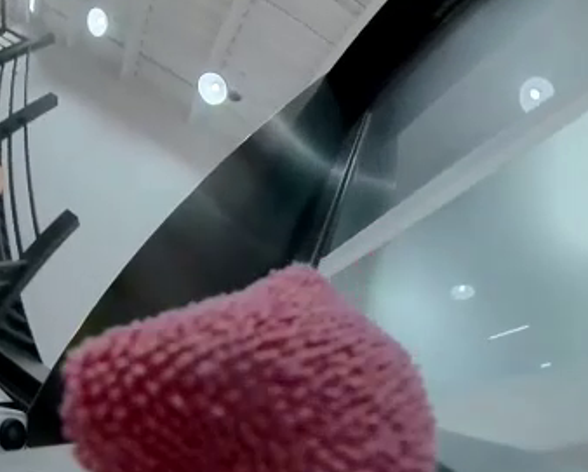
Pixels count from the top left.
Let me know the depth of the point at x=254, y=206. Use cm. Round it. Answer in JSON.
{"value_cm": 50}

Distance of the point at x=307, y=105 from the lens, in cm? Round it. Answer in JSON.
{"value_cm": 81}

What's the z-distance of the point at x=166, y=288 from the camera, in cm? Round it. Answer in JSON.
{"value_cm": 34}

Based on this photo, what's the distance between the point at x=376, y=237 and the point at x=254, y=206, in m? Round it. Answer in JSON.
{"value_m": 0.28}

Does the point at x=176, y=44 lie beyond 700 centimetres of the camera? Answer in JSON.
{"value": false}

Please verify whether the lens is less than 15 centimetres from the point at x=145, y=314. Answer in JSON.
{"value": false}

